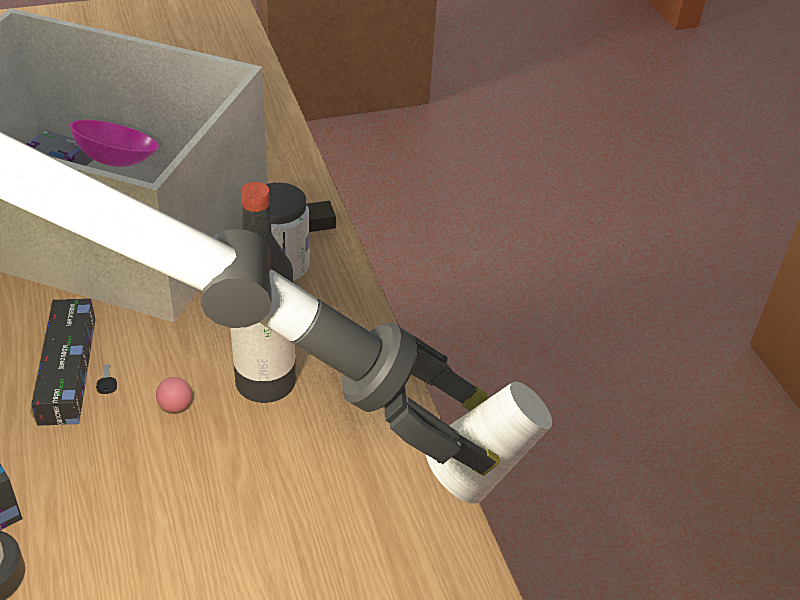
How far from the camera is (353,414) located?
1302 mm

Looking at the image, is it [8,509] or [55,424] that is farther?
[55,424]

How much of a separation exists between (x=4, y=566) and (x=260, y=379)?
1.158 feet

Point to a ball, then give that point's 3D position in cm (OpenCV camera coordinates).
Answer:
(173, 394), at (-27.0, 11.3, 126.2)

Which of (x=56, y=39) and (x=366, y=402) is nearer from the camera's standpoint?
(x=366, y=402)

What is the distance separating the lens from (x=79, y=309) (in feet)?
4.443

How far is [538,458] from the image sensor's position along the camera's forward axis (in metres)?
2.340

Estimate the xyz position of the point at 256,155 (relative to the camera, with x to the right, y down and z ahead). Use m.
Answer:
(-0.207, -0.208, 1.525)

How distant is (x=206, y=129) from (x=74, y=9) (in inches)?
31.66

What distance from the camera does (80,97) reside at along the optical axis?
1596 millimetres

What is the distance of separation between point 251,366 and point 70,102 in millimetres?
606

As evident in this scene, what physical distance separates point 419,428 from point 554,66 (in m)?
2.816

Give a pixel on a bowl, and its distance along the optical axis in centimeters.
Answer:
(114,139), 151.3 centimeters

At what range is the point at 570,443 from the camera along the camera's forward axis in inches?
93.53

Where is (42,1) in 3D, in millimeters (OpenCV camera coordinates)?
(-1246, -1041, 3693)

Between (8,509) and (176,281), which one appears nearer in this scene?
(8,509)

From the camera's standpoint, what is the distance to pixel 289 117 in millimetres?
1761

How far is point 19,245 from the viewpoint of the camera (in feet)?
4.607

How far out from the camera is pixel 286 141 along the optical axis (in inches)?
67.36
